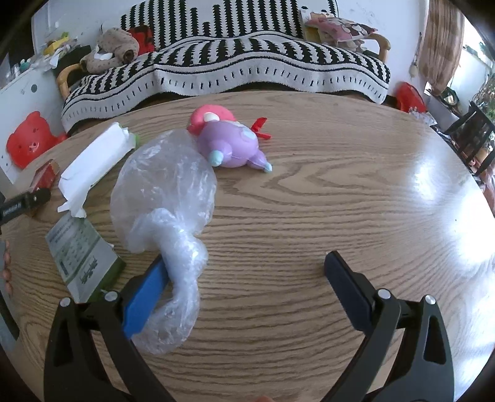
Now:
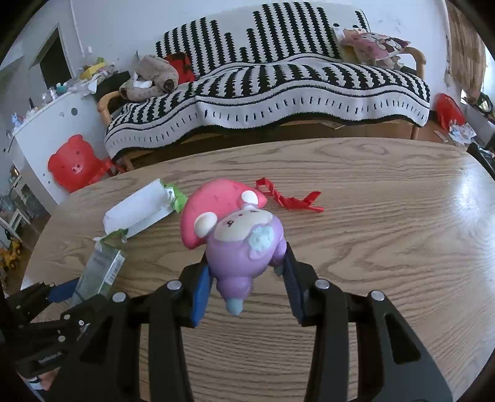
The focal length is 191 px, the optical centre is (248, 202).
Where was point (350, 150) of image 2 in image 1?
[299, 99]
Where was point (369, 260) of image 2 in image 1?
[321, 178]
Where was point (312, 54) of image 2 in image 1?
[274, 32]
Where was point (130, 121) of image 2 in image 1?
[87, 91]
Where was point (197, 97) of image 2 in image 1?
[155, 66]
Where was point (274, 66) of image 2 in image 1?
[234, 40]
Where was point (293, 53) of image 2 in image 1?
[256, 29]
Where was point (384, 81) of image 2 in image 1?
[343, 59]
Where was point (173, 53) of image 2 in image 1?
[137, 25]
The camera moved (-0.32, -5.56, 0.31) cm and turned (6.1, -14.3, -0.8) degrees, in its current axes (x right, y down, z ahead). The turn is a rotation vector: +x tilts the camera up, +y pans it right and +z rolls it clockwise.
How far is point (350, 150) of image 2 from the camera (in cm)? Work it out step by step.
In image 1: (299, 99)
Lens distortion: too large to triangulate
Depth ≈ 24.1 cm
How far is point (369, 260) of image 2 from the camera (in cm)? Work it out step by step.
In image 1: (321, 178)
Lens distortion: too large to triangulate
Depth ≈ 13.6 cm
